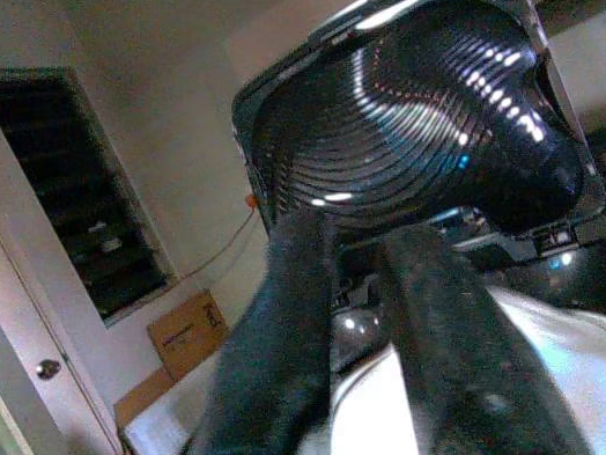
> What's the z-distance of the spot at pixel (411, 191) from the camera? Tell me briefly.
Estimated at 63.3 centimetres.
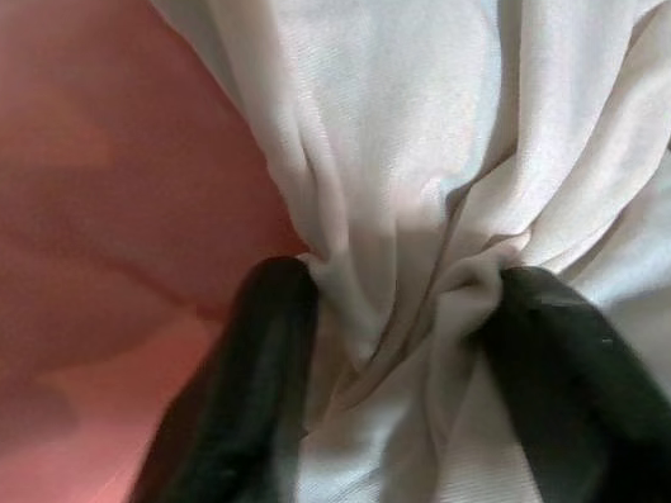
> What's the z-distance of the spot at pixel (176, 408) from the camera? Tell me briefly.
Estimated at 6.5 centimetres.
